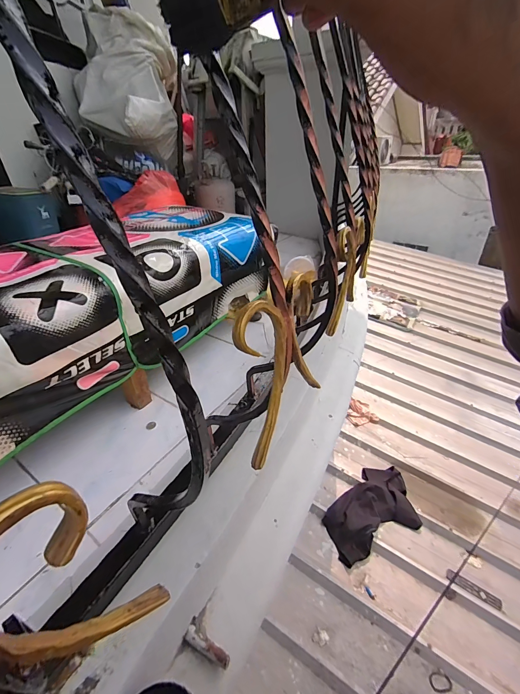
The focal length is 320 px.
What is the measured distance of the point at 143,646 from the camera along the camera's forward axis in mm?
353

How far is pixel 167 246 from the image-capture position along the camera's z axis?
758mm

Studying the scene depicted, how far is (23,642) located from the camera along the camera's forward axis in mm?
135

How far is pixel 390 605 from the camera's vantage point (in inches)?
52.46

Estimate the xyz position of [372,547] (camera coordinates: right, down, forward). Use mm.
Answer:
(513, 917, 1461)

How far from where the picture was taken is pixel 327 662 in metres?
1.164

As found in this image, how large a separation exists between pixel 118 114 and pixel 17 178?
1.856 feet

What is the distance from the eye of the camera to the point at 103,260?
0.663m

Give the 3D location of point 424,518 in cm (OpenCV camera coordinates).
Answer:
(82.7, 85.6, 160.1)

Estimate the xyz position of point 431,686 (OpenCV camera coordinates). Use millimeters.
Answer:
(619, 1222, 1152)

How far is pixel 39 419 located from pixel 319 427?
1.906 ft

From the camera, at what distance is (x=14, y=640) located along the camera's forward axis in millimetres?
131

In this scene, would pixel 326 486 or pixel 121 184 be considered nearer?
pixel 121 184

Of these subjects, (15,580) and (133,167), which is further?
(133,167)

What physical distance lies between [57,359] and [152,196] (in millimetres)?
1213

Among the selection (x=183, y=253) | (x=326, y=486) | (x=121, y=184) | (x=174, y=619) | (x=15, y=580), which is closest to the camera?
(x=174, y=619)

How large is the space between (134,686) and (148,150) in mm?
2068

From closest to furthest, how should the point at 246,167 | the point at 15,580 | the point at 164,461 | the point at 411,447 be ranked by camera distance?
the point at 246,167
the point at 15,580
the point at 164,461
the point at 411,447

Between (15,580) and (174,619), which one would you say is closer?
(174,619)

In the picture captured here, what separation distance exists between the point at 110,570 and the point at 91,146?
5.879ft

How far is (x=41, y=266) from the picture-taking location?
2.087 ft

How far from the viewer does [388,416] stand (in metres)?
2.129

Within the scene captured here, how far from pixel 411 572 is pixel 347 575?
0.981ft
